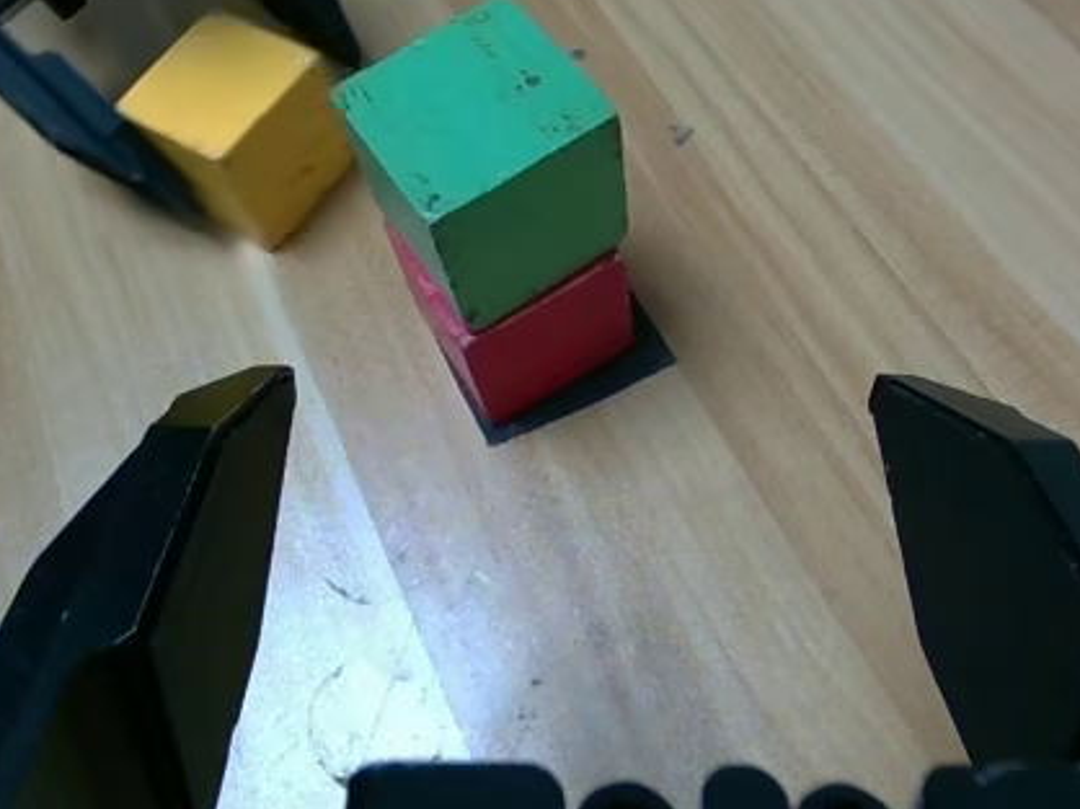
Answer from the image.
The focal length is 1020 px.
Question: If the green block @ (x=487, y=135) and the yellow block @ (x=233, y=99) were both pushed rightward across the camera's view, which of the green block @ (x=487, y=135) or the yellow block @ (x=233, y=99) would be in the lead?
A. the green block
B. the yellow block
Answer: A

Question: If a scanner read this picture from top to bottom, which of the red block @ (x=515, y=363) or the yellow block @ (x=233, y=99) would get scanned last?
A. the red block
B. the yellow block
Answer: A

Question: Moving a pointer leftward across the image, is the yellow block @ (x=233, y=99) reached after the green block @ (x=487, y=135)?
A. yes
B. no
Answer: A

